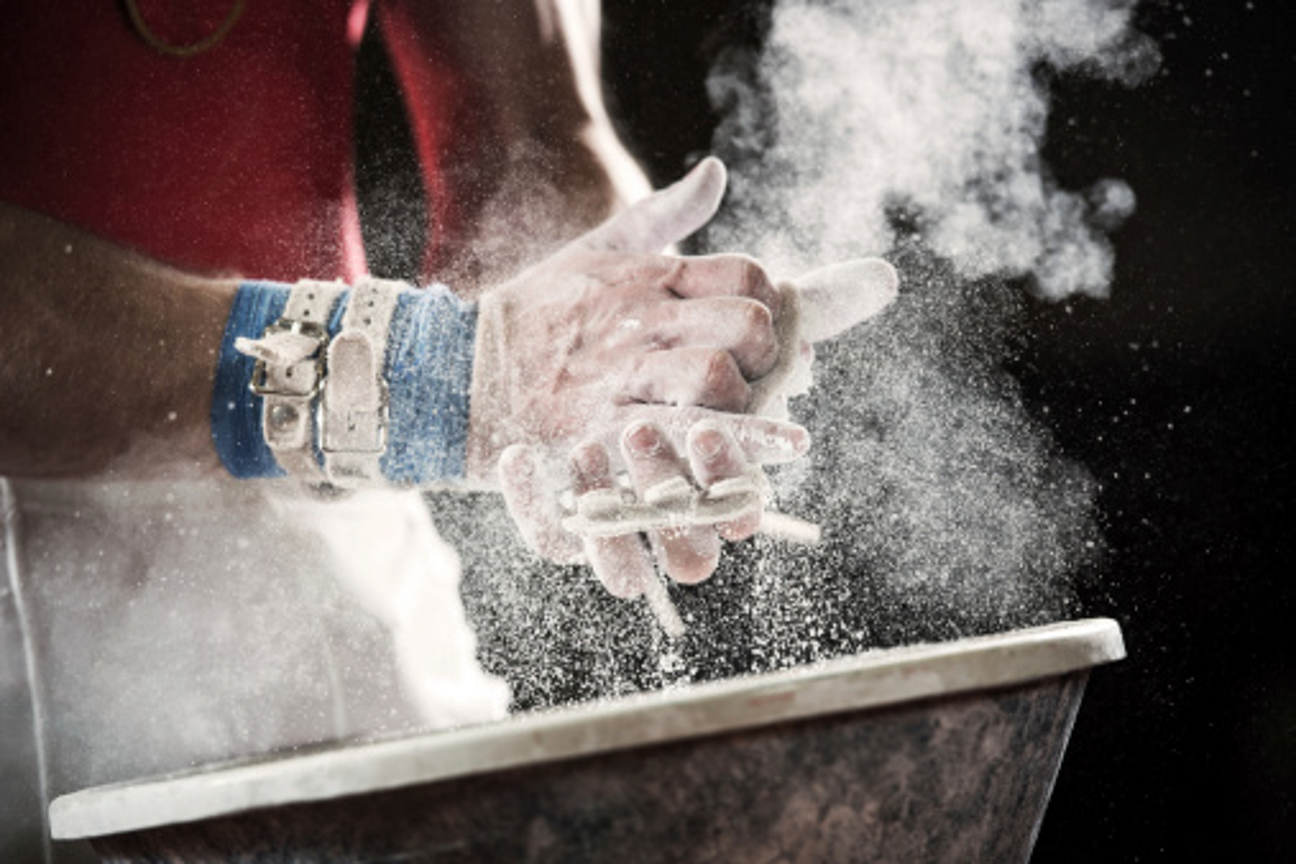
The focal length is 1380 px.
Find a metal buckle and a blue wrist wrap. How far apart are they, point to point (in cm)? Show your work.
Metal buckle: pixel (313, 356), depth ≈ 47.6 cm
Blue wrist wrap: pixel (405, 369), depth ≈ 48.3 cm
Difference across the image ≈ 3.1 cm
Depth difference = 48.3 − 47.6 = 0.7 cm
Total distance = √(difference across the image² + depth difference²) = √(3.1² + 0.7²) = 3.2 cm
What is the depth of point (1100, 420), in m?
0.677
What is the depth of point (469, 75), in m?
0.661
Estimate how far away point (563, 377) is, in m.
0.489
